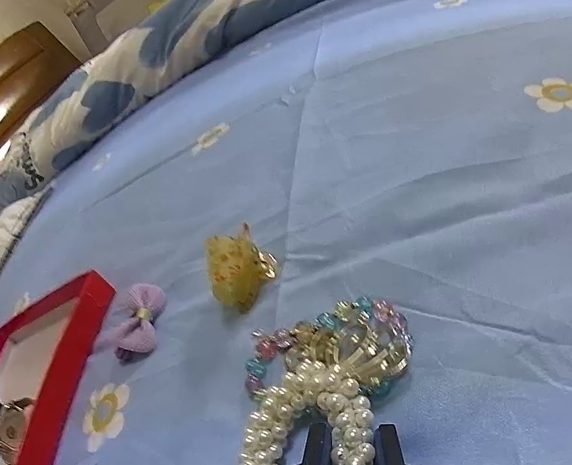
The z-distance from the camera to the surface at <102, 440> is 7.4 inches.
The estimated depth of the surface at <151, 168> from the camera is 18.4 inches.
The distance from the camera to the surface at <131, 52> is 31.2 inches.
